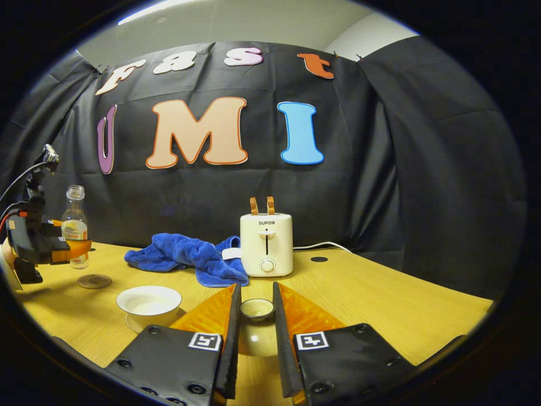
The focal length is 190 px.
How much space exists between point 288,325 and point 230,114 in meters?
0.75

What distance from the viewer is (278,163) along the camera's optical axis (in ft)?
2.17

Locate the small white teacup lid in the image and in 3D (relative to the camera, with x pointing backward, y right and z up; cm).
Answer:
[257,324], at (-9.9, -0.7, -9.6)

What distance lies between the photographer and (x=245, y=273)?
0.40 m

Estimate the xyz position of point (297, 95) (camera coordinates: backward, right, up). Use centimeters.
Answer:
(-68.1, 12.9, 55.0)

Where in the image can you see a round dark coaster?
[93, 281]

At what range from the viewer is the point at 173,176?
60.1 cm

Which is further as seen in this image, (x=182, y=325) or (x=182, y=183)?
(x=182, y=183)

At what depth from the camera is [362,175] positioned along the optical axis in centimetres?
64.8

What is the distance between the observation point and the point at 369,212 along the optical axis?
25.28 inches

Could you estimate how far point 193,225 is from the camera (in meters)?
0.63

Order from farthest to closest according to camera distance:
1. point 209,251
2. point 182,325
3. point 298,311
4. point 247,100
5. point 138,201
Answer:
point 247,100, point 138,201, point 209,251, point 298,311, point 182,325

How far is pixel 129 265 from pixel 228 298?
1.668 ft

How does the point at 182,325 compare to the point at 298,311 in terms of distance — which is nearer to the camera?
the point at 182,325

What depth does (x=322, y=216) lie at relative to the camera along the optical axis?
0.67 meters

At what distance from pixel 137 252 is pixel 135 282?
0.502 feet

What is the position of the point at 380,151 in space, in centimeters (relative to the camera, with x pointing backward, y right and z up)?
(-61.4, 44.9, 23.8)

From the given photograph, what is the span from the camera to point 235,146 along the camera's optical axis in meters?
0.64

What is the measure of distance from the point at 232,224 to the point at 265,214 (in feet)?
0.62
